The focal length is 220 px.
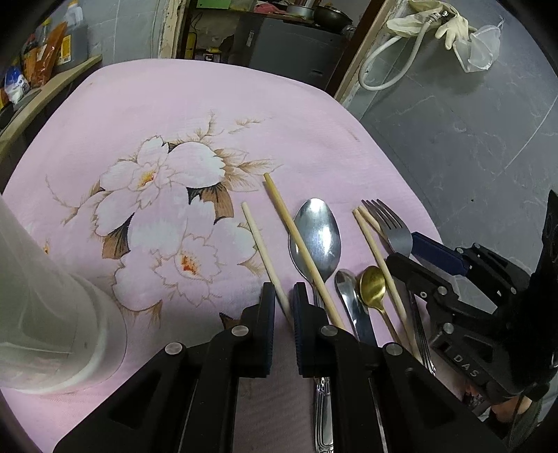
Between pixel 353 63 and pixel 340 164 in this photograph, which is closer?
pixel 340 164

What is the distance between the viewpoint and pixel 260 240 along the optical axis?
0.447 feet

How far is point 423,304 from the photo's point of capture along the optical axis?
142 millimetres

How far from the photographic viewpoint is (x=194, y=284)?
105 millimetres

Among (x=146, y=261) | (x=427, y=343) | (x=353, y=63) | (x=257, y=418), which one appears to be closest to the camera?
(x=257, y=418)

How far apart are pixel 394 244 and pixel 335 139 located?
0.466 feet

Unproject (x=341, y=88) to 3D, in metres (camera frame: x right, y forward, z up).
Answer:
(0.264, 0.738, 0.634)

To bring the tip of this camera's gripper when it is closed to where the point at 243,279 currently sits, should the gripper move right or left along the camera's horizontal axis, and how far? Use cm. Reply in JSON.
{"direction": "left", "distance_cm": 2.0}

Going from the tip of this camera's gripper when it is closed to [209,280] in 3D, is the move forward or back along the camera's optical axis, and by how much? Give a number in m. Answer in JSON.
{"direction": "back", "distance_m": 0.021}

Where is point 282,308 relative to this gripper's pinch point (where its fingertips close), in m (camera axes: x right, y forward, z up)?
(0.002, -0.012, -0.007)

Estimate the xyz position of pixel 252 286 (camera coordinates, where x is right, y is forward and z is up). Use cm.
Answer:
(-1.6, 11.9, -2.9)

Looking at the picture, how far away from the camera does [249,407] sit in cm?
8.2

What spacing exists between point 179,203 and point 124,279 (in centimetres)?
5.9

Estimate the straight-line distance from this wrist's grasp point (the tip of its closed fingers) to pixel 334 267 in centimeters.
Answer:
4.1

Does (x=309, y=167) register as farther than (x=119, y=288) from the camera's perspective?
Yes

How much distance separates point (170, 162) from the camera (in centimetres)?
14.1

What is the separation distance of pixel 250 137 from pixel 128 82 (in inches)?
8.41

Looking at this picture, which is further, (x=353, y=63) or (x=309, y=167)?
(x=353, y=63)

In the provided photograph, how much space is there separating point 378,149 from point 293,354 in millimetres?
269

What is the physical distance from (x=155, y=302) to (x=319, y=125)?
9.78 inches

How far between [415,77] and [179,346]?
0.95 metres

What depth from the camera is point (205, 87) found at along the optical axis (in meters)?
0.21

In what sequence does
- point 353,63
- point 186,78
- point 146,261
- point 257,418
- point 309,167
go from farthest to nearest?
point 353,63 → point 186,78 → point 309,167 → point 146,261 → point 257,418

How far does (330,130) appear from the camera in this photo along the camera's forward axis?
0.24 m

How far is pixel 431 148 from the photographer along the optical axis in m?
0.56

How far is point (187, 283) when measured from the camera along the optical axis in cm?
10.3

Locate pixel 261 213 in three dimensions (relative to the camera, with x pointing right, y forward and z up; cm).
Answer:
(-1.3, 14.7, 1.5)
